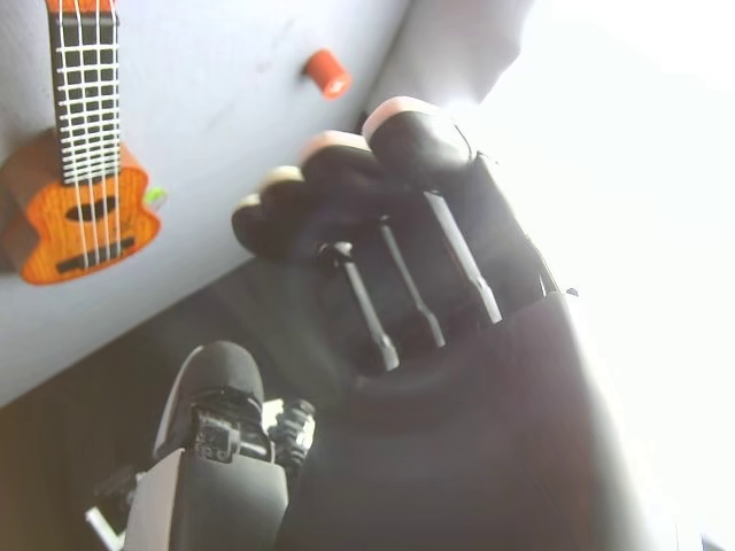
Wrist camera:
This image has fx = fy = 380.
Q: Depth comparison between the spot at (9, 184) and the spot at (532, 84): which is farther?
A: spot at (532, 84)
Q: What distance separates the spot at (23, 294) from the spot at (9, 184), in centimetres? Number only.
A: 16.3
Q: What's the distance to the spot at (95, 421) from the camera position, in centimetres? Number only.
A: 55.0
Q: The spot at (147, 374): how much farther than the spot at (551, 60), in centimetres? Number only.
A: 26.0
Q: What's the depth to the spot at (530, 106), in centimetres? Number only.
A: 37.9
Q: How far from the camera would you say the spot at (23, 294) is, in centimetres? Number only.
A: 34.2
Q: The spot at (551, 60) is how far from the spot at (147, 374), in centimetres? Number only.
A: 68.3
